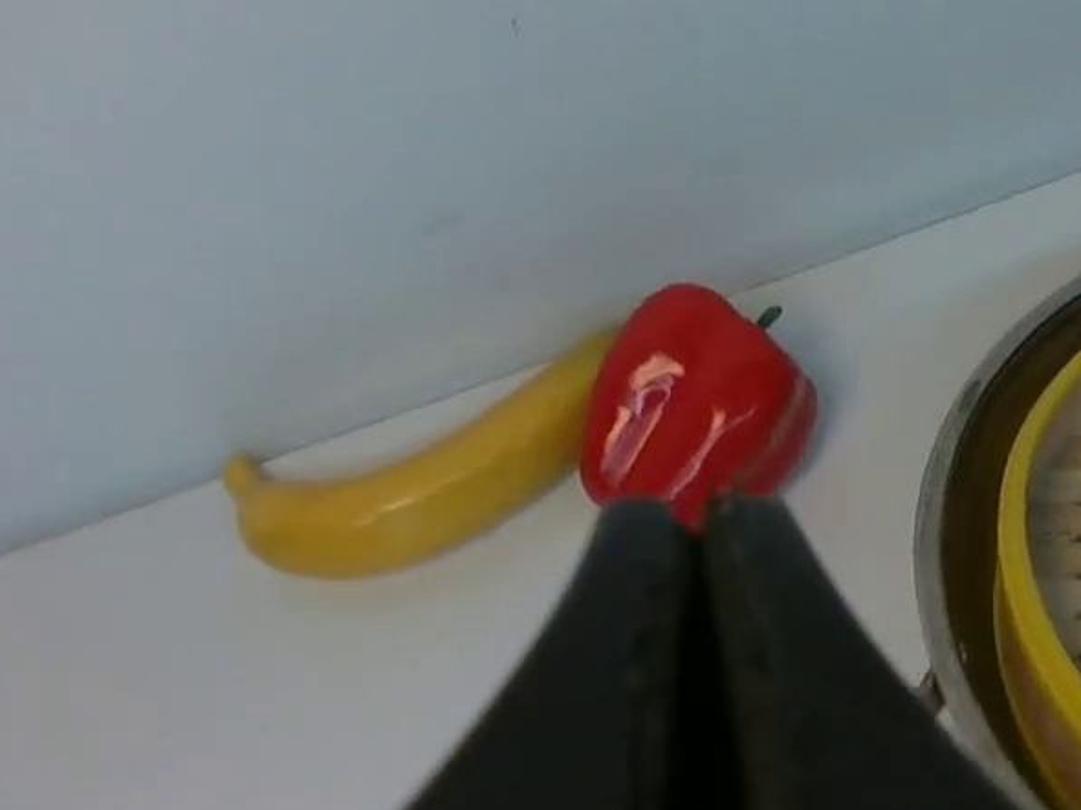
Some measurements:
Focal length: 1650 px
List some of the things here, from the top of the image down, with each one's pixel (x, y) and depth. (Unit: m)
- red bell pepper: [693, 400]; 0.567 m
- yellow banana: [411, 510]; 0.601 m

